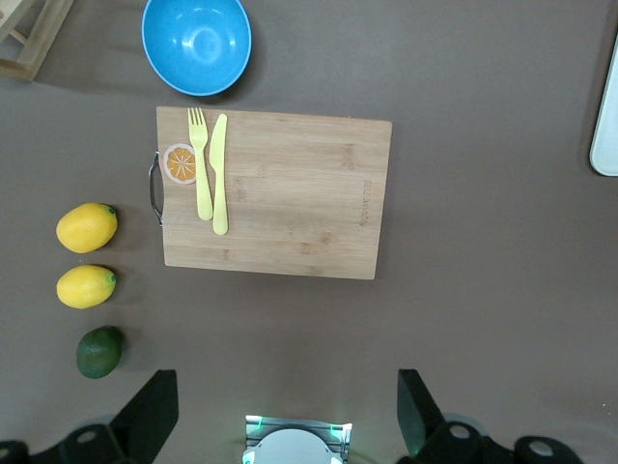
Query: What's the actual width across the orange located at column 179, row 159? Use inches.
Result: Just about 1.9 inches.
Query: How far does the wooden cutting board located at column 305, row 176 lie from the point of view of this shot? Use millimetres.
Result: Its depth is about 541 millimetres.
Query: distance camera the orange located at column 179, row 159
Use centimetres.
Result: Approximately 52.8 centimetres.
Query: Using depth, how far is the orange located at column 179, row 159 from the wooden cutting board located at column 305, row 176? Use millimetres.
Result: 181 millimetres
